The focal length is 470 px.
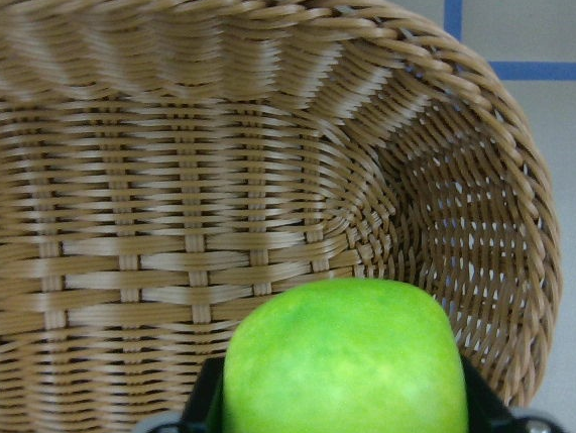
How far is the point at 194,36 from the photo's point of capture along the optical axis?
0.178 meters

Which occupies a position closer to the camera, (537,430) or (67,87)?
(537,430)

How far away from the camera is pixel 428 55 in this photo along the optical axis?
17.4 cm

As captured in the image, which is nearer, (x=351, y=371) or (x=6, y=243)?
(x=351, y=371)

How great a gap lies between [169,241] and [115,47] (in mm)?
91

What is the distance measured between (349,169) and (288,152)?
3.4 cm

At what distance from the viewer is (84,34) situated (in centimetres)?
17.3

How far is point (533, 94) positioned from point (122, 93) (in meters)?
0.224

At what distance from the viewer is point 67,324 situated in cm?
22.6

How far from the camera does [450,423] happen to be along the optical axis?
0.128 m

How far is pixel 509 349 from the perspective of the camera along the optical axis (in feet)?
0.712

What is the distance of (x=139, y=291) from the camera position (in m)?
0.231

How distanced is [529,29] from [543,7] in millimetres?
15

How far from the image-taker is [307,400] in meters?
0.133

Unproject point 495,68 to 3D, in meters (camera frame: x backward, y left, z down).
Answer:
(-0.261, -0.117, -0.084)

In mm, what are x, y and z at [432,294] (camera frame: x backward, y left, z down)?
(-254, -78, 42)

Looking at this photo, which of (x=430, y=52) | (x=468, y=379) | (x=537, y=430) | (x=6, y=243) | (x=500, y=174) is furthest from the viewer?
(x=6, y=243)

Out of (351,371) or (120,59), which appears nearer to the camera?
(351,371)

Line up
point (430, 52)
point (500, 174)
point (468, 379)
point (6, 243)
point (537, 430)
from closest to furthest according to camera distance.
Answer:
point (537, 430) → point (468, 379) → point (430, 52) → point (500, 174) → point (6, 243)

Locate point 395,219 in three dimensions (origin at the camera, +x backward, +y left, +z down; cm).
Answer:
(-25.2, -5.8, 0.2)

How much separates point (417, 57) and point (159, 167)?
0.126 metres

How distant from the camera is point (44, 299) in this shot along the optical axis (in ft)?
0.725

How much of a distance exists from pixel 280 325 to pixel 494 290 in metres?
0.126
